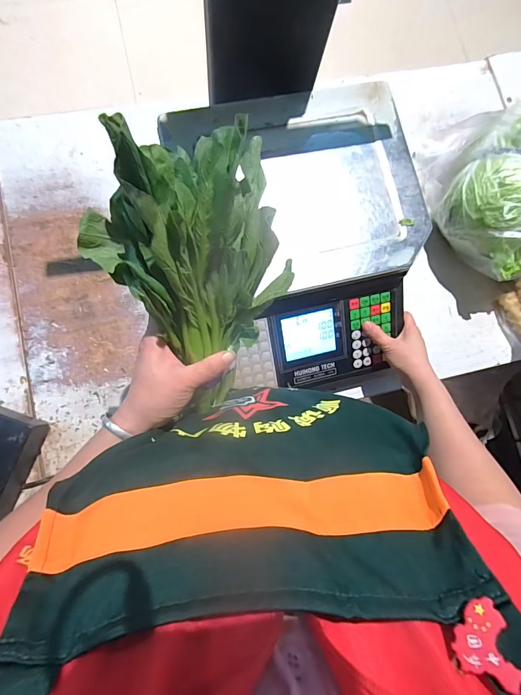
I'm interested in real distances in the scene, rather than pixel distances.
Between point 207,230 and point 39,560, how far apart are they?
243mm

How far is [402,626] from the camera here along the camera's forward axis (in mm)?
173

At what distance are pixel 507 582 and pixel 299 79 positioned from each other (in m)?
0.600

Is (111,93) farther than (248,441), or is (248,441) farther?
(111,93)

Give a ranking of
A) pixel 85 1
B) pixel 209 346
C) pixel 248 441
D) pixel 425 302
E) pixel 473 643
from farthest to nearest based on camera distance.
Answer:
pixel 85 1 → pixel 425 302 → pixel 209 346 → pixel 248 441 → pixel 473 643

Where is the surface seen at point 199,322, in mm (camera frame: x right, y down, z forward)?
(-56, -23, 329)

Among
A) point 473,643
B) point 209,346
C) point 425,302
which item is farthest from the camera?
point 425,302

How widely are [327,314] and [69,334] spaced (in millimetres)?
420

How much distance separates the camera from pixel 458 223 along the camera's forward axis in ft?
1.923

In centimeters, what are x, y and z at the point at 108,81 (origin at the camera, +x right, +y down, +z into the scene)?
(-59.3, -103.7, 139.8)

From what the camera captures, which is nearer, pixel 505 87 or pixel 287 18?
pixel 287 18

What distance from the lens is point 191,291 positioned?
30.6 cm

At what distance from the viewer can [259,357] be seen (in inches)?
21.26

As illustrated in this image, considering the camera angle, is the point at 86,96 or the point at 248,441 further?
the point at 86,96

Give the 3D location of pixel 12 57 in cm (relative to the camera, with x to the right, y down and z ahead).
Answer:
(-93.7, -109.4, 135.2)

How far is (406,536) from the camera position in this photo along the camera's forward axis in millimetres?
213

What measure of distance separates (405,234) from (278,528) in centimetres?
44.1

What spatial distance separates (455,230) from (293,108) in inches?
12.82

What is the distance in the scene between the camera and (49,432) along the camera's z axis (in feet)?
1.870

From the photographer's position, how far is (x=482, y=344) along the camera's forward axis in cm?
66.0

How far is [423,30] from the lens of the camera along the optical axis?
1.489m

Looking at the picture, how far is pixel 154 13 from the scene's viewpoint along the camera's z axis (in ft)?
4.567

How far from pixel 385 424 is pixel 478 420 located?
2.727 ft
